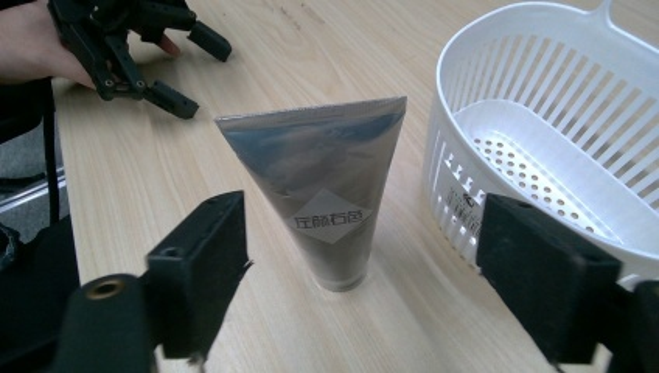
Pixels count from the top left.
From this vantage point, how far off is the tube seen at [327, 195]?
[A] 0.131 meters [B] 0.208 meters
A
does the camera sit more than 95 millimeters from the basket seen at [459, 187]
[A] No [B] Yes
B
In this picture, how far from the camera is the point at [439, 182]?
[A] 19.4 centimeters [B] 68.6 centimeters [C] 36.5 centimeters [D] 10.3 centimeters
A
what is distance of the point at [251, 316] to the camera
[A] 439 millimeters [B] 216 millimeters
B
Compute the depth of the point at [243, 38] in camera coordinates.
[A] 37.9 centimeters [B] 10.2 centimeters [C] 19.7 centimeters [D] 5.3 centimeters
A
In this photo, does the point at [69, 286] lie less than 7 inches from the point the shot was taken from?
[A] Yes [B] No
B
